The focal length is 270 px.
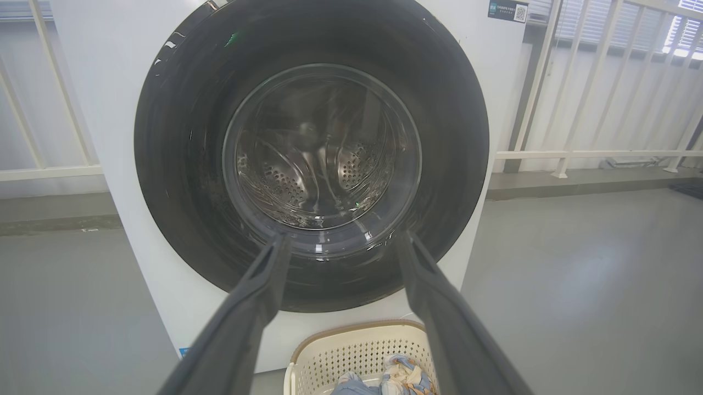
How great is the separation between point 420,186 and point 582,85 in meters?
1.383

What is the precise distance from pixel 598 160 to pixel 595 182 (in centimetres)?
19.9

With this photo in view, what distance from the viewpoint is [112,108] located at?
0.307 metres

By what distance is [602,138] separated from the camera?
139.1 cm

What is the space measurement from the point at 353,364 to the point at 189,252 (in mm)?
401

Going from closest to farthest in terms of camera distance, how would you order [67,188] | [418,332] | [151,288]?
[151,288] → [418,332] → [67,188]

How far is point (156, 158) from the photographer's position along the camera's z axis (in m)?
0.320

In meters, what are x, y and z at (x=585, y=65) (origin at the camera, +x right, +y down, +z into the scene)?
(1.084, -0.577, 1.196)

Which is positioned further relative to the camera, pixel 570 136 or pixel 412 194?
pixel 570 136

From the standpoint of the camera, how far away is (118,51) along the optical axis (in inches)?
11.26

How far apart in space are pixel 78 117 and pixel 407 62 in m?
1.216

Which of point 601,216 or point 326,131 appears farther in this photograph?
point 601,216

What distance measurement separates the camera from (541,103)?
1.278 metres

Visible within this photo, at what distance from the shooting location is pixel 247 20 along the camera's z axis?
11.10 inches

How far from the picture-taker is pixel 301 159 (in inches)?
17.07

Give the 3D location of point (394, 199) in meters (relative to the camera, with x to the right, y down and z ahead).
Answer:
(0.077, 0.017, 0.468)

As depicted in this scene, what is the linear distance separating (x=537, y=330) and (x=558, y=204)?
95.1cm

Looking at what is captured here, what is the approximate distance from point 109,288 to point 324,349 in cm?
73.1

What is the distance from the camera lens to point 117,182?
1.126 ft

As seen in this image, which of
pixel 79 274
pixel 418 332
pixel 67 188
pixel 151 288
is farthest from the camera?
pixel 67 188

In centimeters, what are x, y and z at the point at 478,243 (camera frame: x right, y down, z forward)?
(49.6, 20.6, 103.9)

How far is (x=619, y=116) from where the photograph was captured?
1.339 metres

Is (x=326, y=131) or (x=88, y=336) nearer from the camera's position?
(x=326, y=131)
